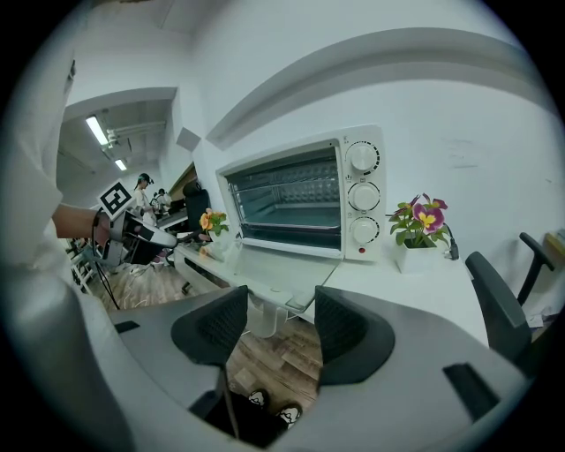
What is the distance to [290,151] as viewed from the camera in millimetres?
236

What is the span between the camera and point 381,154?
161 millimetres

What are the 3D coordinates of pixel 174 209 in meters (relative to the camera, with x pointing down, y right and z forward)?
(-0.309, -2.256, 2.316)

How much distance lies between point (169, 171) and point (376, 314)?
13.793 ft

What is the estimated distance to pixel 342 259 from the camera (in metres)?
0.270

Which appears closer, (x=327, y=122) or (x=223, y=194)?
(x=223, y=194)

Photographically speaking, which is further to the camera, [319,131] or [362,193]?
[319,131]

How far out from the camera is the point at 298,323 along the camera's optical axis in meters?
0.819

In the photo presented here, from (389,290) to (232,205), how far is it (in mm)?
446

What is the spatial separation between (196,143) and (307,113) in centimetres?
112.6

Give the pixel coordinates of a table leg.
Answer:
(251, 317)

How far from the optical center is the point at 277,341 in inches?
28.48

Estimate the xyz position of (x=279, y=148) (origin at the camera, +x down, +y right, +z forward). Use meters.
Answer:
(-0.148, -0.007, 0.241)

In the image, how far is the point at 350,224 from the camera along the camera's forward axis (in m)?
0.233

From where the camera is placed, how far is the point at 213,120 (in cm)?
83.3

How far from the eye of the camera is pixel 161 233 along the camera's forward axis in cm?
19.8

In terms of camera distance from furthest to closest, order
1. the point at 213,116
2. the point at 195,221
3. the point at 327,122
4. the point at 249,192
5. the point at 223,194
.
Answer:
the point at 195,221 → the point at 213,116 → the point at 327,122 → the point at 249,192 → the point at 223,194

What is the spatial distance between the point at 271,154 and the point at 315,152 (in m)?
0.088
